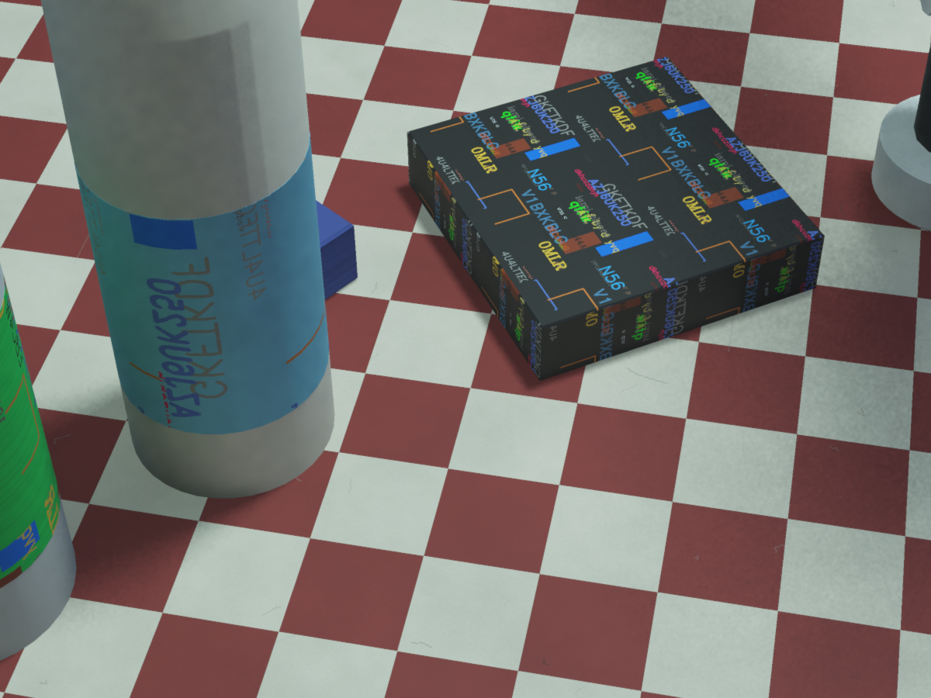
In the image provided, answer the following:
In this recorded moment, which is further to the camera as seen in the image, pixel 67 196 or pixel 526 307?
pixel 67 196

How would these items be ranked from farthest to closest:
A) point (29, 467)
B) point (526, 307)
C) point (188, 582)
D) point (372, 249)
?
point (372, 249)
point (526, 307)
point (188, 582)
point (29, 467)

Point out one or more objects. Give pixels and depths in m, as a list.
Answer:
- box (610, 215): 0.850 m

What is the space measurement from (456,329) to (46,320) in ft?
0.616

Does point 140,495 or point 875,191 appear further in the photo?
point 875,191

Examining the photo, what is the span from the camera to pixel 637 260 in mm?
829

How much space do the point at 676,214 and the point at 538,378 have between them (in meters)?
0.101

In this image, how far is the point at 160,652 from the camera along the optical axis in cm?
72.5

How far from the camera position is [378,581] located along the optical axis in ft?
2.455

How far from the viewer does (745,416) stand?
80.8cm

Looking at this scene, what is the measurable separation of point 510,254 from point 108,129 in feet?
0.779

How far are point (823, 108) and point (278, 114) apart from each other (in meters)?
0.390

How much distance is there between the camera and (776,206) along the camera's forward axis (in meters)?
0.853

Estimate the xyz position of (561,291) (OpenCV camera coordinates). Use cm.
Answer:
(4.2, -2.5, 81.6)

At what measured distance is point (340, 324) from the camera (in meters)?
0.851

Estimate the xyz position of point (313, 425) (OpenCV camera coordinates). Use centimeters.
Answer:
(-6.3, 3.2, 77.8)

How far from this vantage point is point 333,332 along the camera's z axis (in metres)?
0.848

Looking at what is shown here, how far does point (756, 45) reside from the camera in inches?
39.22
